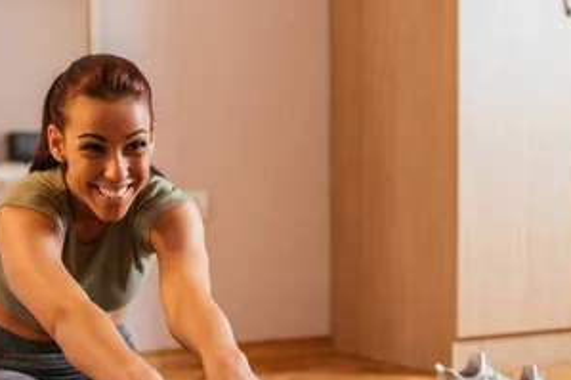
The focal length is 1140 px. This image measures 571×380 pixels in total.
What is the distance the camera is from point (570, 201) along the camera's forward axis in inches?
136

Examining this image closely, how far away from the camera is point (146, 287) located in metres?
3.34

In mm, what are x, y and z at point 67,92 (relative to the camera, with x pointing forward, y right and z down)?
(1659, -319, -143)

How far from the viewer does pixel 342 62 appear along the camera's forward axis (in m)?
3.66

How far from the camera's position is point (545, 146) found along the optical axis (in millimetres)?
3412

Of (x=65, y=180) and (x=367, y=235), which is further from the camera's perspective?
(x=367, y=235)

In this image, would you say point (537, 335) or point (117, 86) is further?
point (537, 335)

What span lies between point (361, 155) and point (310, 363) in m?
0.67

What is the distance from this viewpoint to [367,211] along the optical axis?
3552 mm

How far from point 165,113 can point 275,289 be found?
67cm

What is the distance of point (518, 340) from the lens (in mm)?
3394

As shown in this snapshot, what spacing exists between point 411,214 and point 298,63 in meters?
0.64

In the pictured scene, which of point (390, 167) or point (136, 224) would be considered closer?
point (136, 224)

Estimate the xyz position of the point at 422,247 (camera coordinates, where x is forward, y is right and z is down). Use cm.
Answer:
(336, 40, 17)

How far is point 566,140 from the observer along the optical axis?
345 cm

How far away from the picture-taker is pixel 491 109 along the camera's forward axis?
331 cm

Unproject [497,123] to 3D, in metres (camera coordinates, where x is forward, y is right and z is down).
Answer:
(3.32, 0.61, -0.19)

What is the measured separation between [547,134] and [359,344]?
865 millimetres

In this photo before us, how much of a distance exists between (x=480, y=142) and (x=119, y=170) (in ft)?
6.10

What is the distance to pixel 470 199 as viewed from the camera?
129 inches

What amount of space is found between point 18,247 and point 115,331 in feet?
0.81
